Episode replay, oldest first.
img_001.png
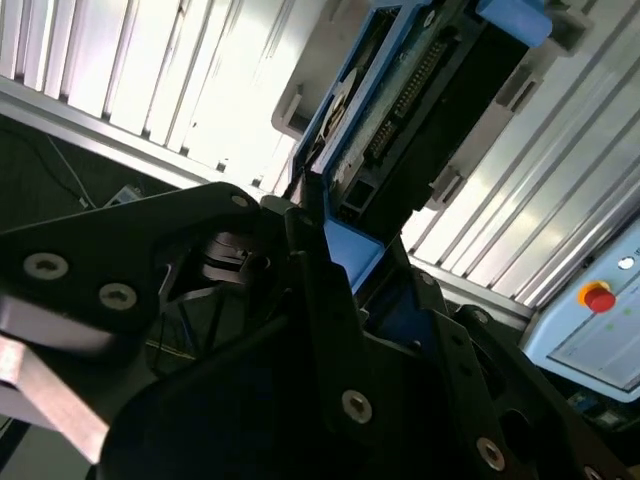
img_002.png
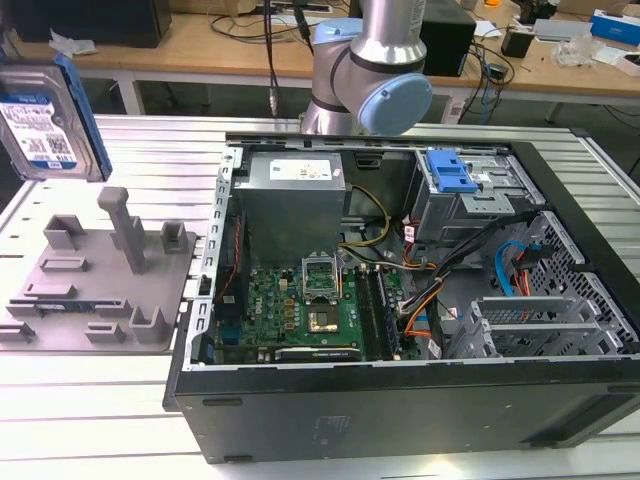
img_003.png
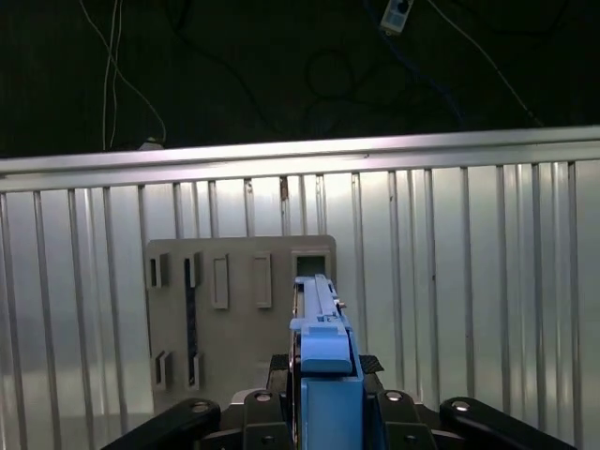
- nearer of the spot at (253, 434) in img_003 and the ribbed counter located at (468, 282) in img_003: the spot at (253, 434) in img_003
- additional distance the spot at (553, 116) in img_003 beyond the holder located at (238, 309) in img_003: 82 centimeters
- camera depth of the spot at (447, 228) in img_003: 41 centimeters
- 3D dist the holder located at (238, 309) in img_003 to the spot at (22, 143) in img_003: 128 centimeters
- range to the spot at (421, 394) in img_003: 42 centimeters
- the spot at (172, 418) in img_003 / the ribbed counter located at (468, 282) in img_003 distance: 39 centimeters
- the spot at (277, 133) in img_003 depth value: 124 centimeters
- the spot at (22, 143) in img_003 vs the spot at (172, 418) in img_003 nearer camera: the spot at (172, 418) in img_003
